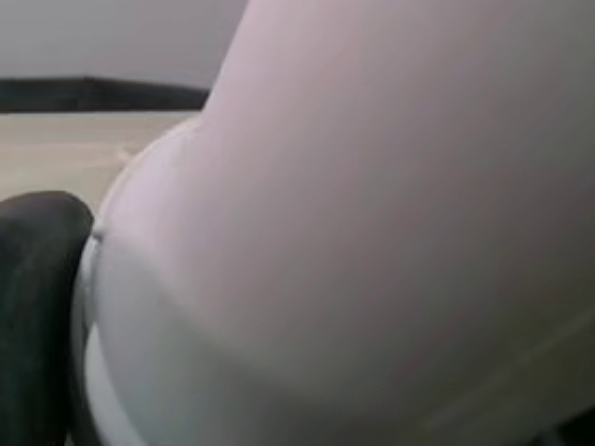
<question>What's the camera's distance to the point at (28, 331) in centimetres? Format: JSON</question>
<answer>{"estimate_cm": 6.7}</answer>
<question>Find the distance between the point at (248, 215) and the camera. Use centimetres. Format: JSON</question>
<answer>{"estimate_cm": 5.9}</answer>
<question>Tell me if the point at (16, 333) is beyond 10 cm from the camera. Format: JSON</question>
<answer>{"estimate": false}</answer>
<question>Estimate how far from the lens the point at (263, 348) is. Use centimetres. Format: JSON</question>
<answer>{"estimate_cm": 6.1}</answer>
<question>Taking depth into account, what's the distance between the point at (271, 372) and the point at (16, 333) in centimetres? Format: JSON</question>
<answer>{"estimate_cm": 2.0}</answer>
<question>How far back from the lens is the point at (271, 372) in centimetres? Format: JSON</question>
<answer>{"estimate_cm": 6.1}</answer>
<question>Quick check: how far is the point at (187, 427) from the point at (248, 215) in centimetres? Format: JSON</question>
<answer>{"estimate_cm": 1.9}</answer>
